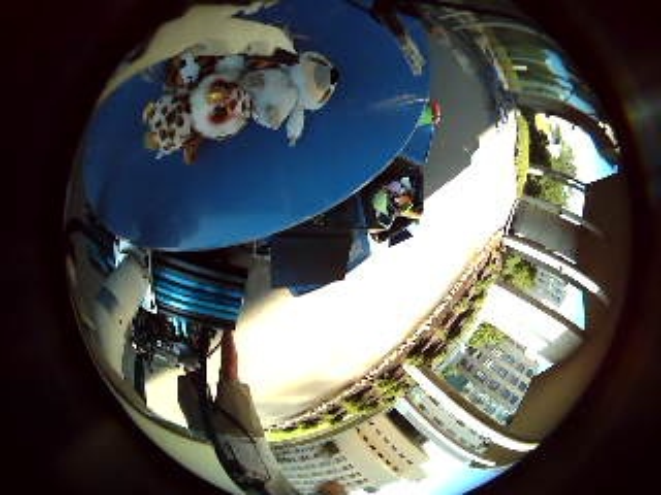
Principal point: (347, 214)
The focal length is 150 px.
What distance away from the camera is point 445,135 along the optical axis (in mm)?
1587

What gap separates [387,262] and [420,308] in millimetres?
2118

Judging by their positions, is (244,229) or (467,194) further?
(467,194)

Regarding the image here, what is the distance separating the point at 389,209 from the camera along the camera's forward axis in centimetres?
105.3

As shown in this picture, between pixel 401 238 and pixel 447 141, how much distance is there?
1.462 metres

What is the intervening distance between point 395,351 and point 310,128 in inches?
184.03

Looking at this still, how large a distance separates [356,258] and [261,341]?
1.266m

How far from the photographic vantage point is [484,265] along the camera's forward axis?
4459 millimetres

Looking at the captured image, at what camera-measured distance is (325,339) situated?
160.2cm

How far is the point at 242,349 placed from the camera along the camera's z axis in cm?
103.6

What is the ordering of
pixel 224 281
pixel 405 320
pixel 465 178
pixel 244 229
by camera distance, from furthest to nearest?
pixel 405 320
pixel 465 178
pixel 224 281
pixel 244 229

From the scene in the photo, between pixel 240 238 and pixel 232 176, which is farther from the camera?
pixel 240 238

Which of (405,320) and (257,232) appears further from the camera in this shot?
(405,320)

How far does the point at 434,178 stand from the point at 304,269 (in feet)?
5.881

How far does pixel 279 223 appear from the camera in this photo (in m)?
0.261

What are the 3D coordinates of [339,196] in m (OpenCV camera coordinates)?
(-0.013, -0.062, 0.300)

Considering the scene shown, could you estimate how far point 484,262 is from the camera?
4469mm

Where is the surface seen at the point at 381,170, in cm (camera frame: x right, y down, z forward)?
(7.7, -13.0, 32.8)

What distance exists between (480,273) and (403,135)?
6596 millimetres

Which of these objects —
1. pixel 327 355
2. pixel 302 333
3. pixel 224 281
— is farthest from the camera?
pixel 327 355

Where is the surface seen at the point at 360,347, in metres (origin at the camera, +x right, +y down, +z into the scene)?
(0.232, 1.961, 2.192)

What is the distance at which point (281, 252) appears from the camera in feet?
1.821

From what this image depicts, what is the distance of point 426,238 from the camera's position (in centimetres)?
213.6
